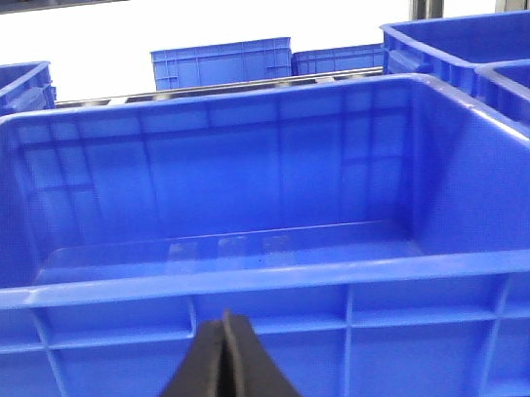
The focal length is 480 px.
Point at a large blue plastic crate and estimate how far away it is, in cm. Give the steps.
Position in the image: (264, 59)
Endpoints: (154, 71), (290, 56)
Size in pixels = sqrt((290 - 154)^2 + (71 - 56)^2) = 137 px
True size: about 39.6 cm
Depth = focal length * true size / size in pixels = 480 * 39.6 / 137 = 138.7 cm
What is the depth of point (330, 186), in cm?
50.6
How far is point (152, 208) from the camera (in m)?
0.521
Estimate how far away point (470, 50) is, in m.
0.745
